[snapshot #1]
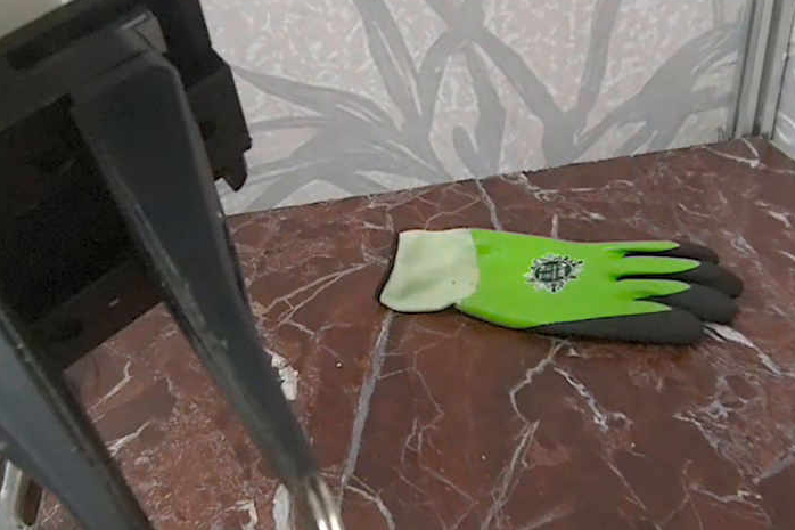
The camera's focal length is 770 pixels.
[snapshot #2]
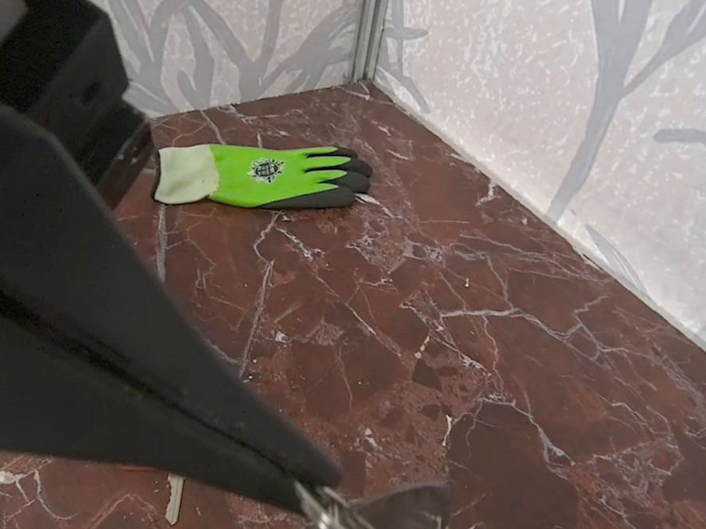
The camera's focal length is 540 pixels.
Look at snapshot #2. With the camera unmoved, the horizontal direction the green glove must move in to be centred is right.
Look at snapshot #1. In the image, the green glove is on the right.
